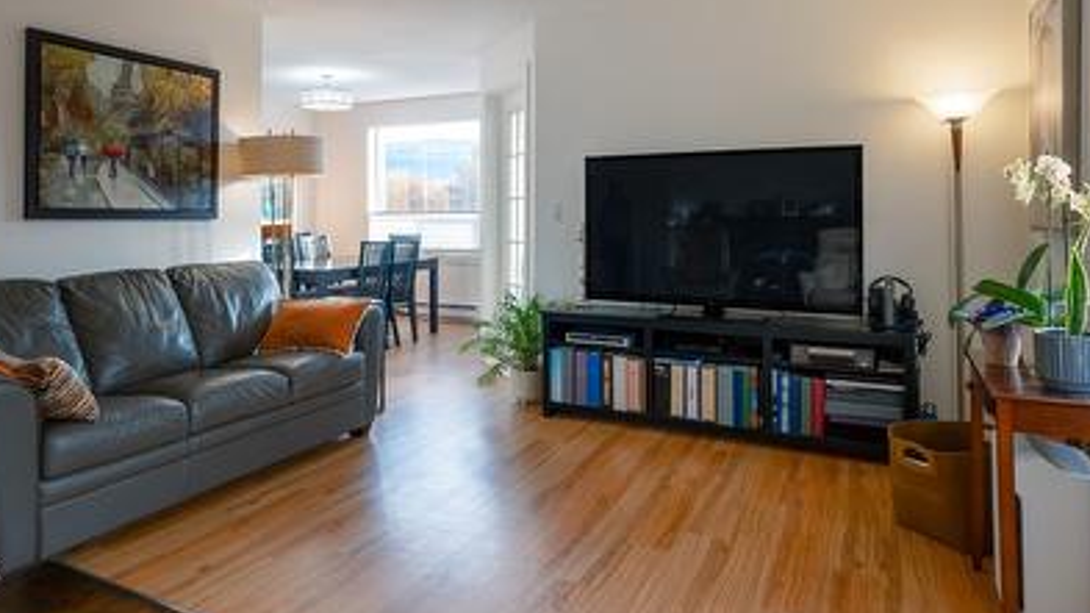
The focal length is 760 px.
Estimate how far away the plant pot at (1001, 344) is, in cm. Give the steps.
Endpoints: (978, 345), (1023, 345)
Physical span ≈ 13.1 cm
Span in pixels = 1023 - 978 = 45 px
Distance = focal length · physical span / span in pixels = 760 · 13.1 / 45 = 221.2 cm
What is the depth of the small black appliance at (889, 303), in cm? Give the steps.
Endpoints: (891, 274), (891, 330)
Physical span ≈ 25.4 cm
Span in pixels = 330 - 274 = 56 px
Distance = focal length · physical span / span in pixels = 760 · 25.4 / 56 = 344.7 cm
